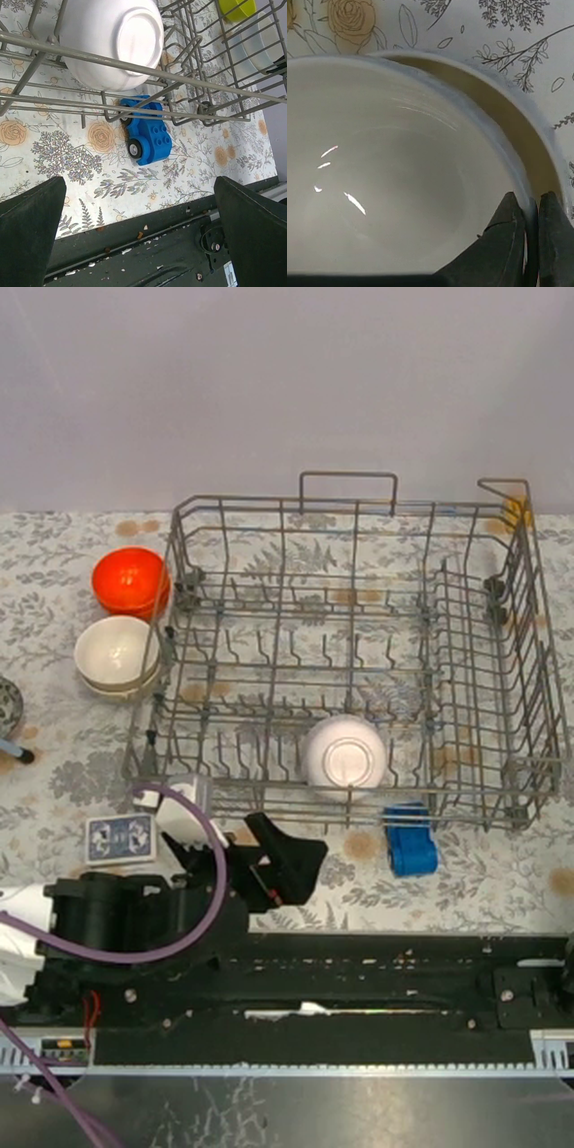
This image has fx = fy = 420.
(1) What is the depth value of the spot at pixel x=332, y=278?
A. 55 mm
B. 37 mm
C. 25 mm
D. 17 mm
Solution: B
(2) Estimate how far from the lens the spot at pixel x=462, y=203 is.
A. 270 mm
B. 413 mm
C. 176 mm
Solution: C
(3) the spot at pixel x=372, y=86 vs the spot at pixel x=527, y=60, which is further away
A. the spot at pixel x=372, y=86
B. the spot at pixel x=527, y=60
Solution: B
